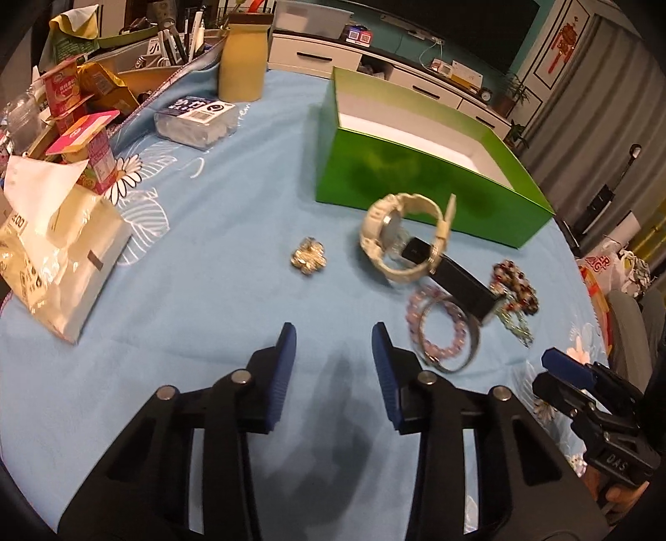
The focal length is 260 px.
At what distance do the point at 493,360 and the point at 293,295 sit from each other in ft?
0.558

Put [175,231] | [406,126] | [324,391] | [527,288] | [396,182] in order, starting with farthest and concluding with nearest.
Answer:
[406,126] > [527,288] > [396,182] > [175,231] > [324,391]

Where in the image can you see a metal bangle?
(454,358)

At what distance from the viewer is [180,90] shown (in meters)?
0.209

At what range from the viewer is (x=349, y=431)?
12.2 centimetres

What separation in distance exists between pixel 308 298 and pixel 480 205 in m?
0.183

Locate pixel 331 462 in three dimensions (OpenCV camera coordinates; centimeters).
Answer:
(-0.1, 10.9, 10.9)

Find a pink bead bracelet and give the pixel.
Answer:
[437,329]

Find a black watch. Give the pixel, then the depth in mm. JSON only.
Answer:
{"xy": [462, 283], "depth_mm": 170}

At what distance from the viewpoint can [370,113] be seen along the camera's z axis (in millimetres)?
324

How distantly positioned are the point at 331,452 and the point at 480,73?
2528 mm

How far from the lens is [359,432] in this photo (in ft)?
0.404

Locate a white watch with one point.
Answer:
[402,237]

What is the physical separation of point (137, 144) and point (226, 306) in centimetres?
22.4

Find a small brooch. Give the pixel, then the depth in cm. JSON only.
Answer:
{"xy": [309, 255], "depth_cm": 16.7}

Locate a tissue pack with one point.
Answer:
(63, 250)

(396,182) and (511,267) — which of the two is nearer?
(396,182)

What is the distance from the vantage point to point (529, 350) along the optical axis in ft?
0.617

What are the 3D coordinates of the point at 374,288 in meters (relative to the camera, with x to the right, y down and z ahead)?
(0.029, 0.017, 0.180)

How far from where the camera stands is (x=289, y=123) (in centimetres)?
27.7

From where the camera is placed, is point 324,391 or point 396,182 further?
point 396,182

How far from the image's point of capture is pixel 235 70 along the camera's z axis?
0.823 feet

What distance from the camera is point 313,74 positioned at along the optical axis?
137.0cm
